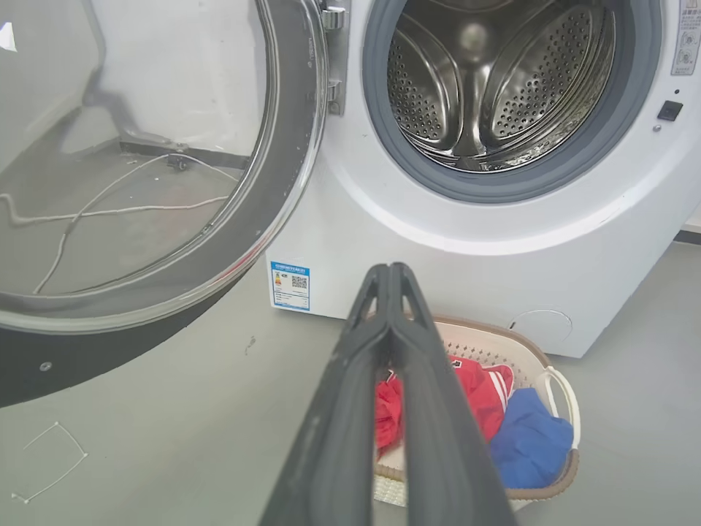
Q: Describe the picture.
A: A gripper points down at a basket holding red and blue fabric items, in front of a white front-loading washing machine with its round door open.
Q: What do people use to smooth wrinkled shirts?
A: An iron
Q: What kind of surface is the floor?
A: It is a smooth, plain grey floor.
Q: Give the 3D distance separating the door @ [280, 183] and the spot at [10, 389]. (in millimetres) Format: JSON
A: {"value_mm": 268}
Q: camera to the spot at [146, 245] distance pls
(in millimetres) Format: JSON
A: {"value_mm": 319}
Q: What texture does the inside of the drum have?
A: The shiny metal is dotted with many small holes.
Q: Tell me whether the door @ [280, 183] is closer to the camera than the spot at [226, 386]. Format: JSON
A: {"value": true}
